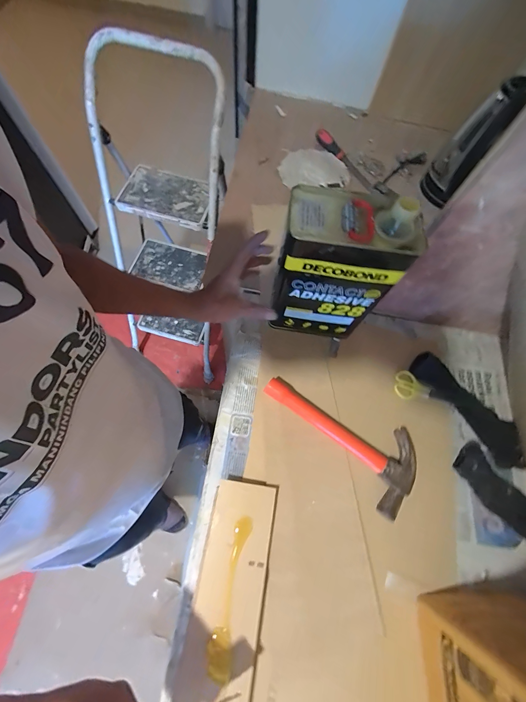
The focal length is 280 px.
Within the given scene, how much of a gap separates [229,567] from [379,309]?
0.498 metres

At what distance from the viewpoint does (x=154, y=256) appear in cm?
107.2

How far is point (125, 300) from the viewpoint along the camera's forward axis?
413mm

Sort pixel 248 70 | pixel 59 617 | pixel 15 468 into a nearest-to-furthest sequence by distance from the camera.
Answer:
pixel 15 468 → pixel 248 70 → pixel 59 617

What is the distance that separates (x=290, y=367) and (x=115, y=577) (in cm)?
124.8

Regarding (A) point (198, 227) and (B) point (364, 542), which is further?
(A) point (198, 227)

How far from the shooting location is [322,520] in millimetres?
419

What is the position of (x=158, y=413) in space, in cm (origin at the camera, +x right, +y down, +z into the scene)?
(-15.9, 9.5, 41.9)

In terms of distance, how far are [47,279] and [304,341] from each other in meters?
0.397

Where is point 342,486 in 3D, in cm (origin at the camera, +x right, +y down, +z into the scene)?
(12.5, 21.3, 43.4)

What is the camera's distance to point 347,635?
0.362m

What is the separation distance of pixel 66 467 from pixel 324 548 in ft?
1.174

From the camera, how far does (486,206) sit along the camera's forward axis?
12.17 inches

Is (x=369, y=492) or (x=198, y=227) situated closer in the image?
(x=369, y=492)

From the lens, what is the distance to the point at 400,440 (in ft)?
1.496

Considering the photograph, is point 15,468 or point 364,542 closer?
point 15,468

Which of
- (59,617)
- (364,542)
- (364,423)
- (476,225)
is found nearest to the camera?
(476,225)

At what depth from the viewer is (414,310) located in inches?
20.80

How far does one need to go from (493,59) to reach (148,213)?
0.841 metres

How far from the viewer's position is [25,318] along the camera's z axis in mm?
194

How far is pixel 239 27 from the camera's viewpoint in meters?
0.689

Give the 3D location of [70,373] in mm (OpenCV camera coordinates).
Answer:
(-170, 20, 244)

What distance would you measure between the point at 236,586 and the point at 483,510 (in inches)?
15.28
